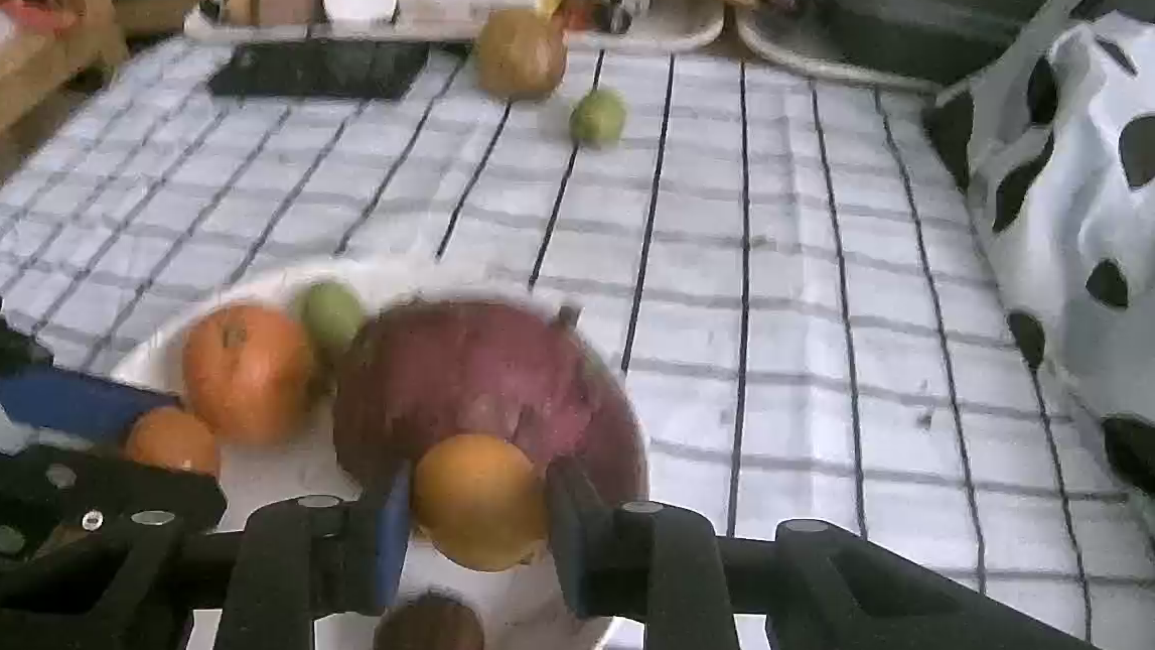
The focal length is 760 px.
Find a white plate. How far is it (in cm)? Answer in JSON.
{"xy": [530, 629], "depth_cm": 20.7}
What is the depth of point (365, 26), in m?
0.517
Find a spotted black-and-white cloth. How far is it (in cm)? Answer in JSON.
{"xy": [1118, 155], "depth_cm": 26.5}
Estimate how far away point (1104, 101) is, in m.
0.271
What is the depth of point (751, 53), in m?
0.472
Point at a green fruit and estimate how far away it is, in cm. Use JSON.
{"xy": [597, 115], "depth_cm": 39.3}
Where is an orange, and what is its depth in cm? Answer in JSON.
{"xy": [250, 356], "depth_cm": 24.1}
